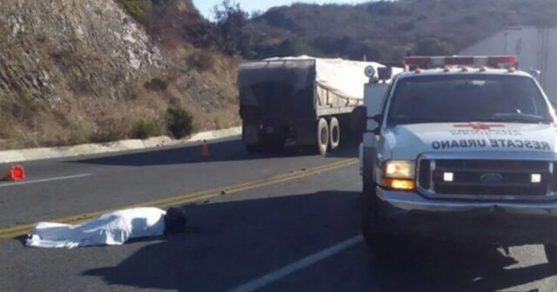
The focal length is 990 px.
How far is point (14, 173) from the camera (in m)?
17.859
